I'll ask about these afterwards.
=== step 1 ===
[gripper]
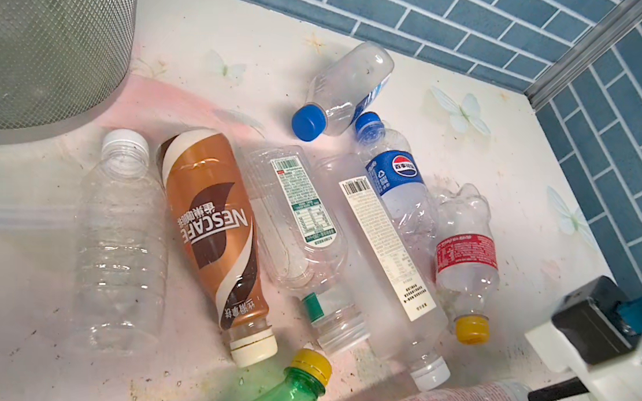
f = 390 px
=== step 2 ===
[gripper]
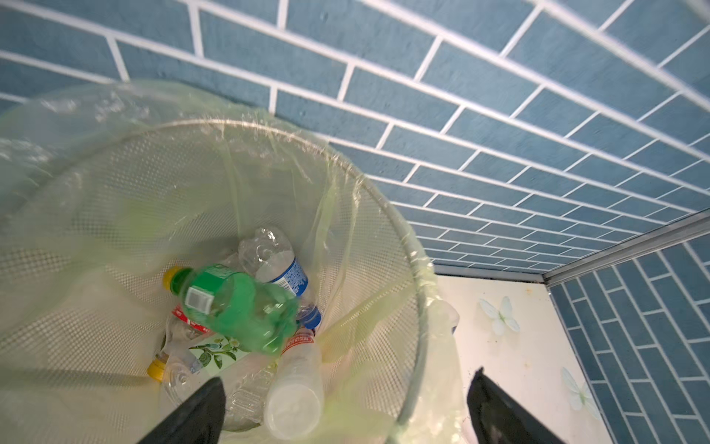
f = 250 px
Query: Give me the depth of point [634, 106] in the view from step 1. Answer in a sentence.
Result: Measured from the camera, point [634, 106] in the view from step 1 is 26.0 inches away.
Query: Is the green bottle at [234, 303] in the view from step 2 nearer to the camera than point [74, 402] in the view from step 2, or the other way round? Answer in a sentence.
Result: Of point [74, 402] in the view from step 2 and the green bottle at [234, 303] in the view from step 2, the lower depth value goes to point [74, 402] in the view from step 2.
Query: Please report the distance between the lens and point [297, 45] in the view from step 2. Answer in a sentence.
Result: Point [297, 45] in the view from step 2 lies at roughly 8.2 inches from the camera.
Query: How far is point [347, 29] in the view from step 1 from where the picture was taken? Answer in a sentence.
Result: The photo places point [347, 29] in the view from step 1 at a depth of 24.3 inches.
